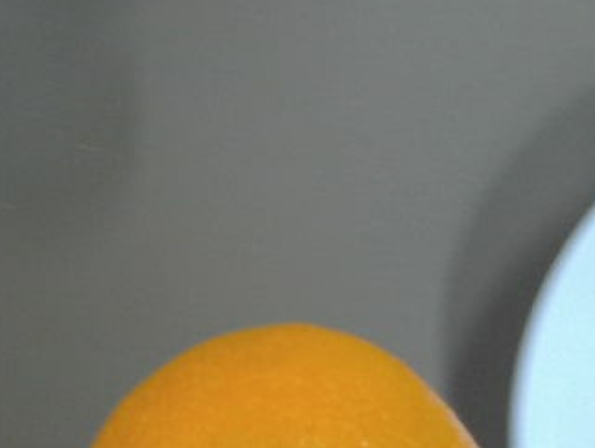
range to the surface at 553,229: 0.32 m
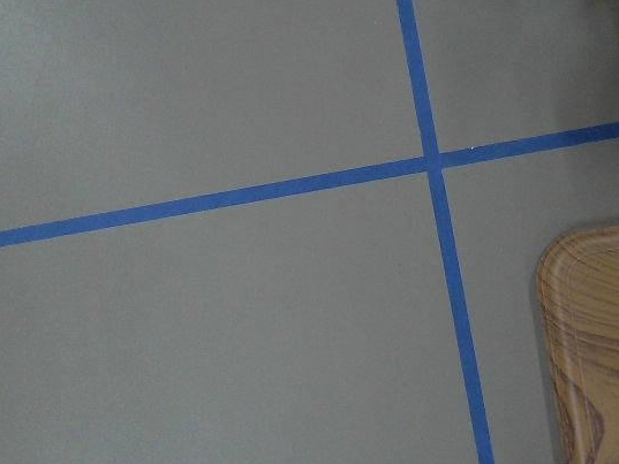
range to the surface at 334,234: 0.35 m
